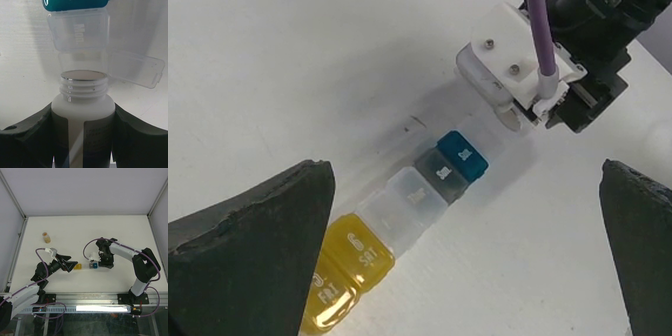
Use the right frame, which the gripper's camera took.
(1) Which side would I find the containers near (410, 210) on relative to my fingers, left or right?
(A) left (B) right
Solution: A
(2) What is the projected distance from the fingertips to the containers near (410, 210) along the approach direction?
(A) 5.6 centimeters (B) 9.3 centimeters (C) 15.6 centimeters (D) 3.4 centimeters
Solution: A
